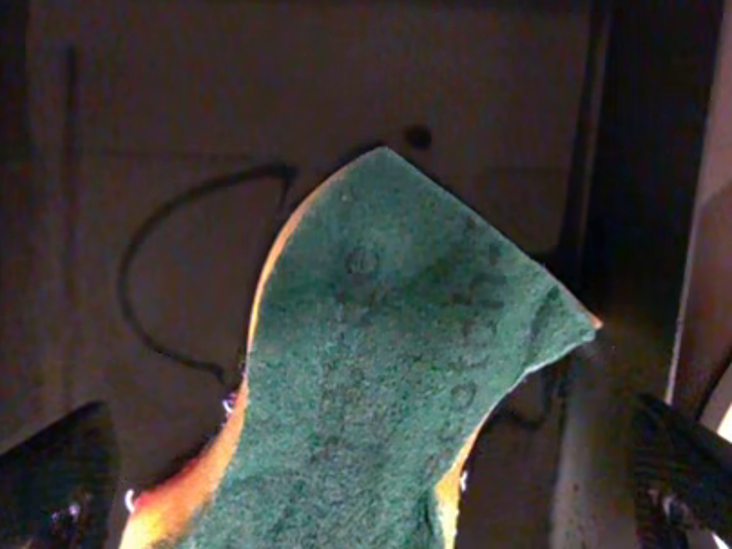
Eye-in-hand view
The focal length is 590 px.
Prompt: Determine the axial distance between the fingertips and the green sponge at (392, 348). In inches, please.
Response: 1.4

